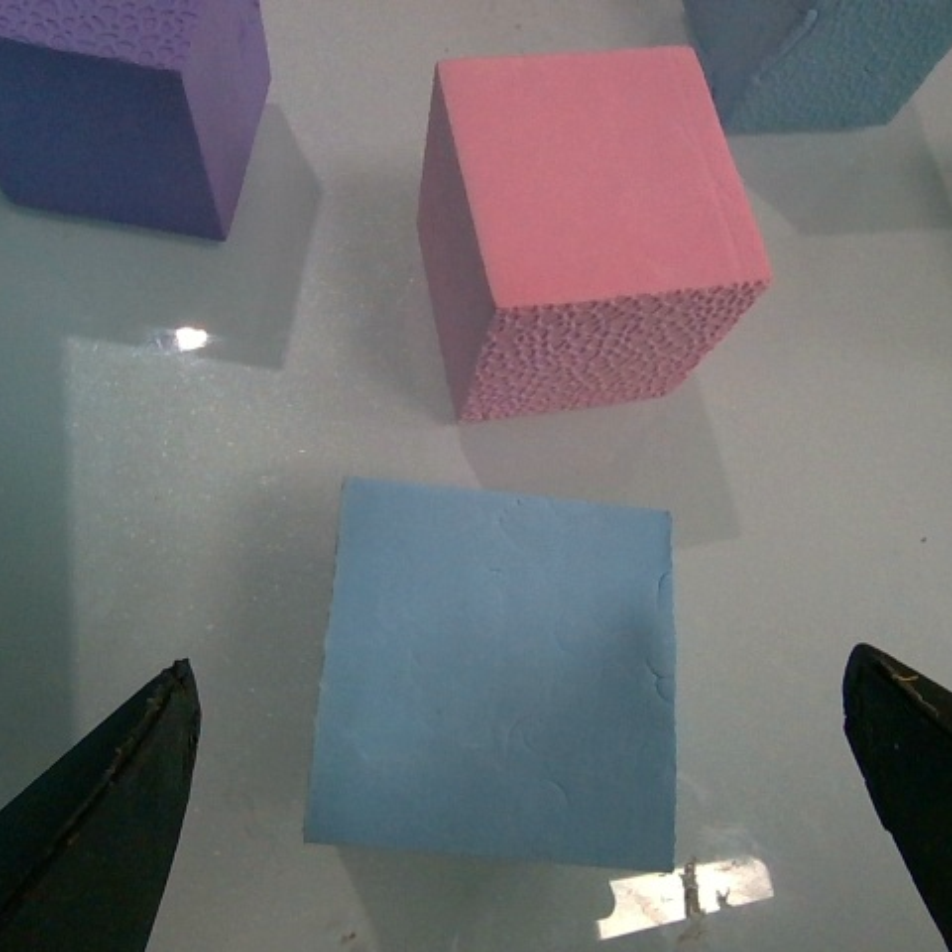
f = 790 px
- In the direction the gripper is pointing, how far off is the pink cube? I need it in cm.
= 8.4
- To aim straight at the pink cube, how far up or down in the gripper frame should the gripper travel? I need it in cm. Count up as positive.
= +3.7
